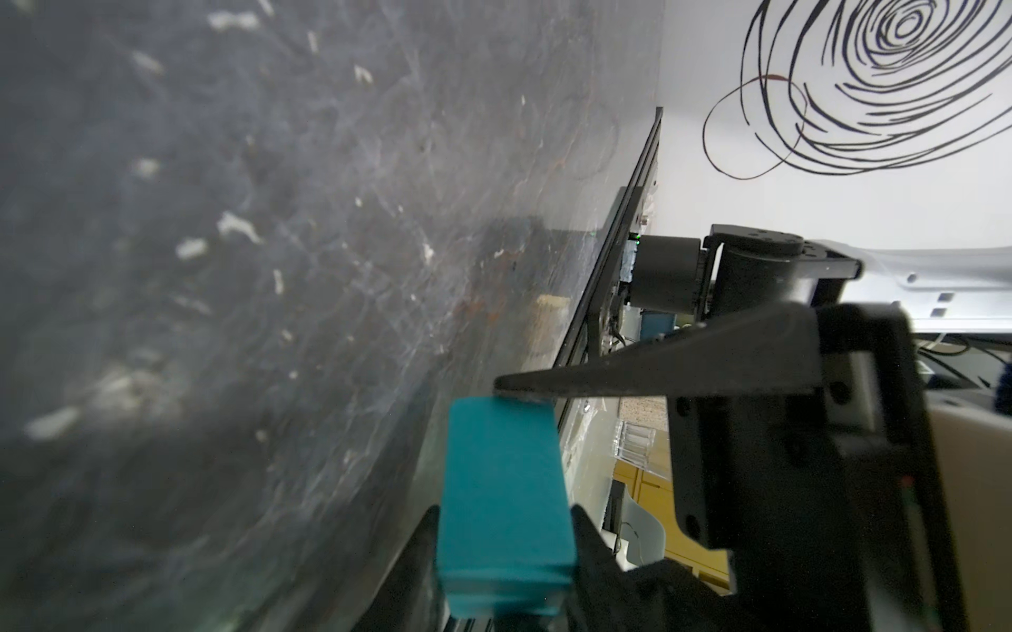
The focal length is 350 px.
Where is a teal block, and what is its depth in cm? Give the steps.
Pixel: (505, 492)
Endpoints: (439, 508), (568, 505)
Span in the image = sqrt((568 - 439)^2 + (508 - 505)^2) = 129 px
Physical span: about 2.9 cm
Distance from the camera = focal length * physical span / span in the image = 350 * 2.9 / 129 = 7.9 cm
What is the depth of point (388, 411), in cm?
8.3
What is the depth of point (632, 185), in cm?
36.8
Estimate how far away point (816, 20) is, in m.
0.395
